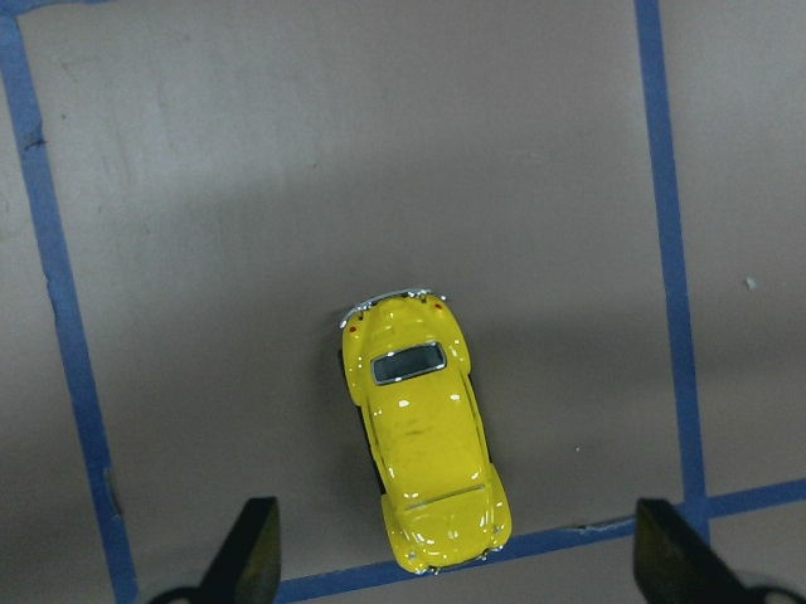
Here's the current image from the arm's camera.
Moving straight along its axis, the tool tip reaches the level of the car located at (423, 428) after 4.2 centimetres.
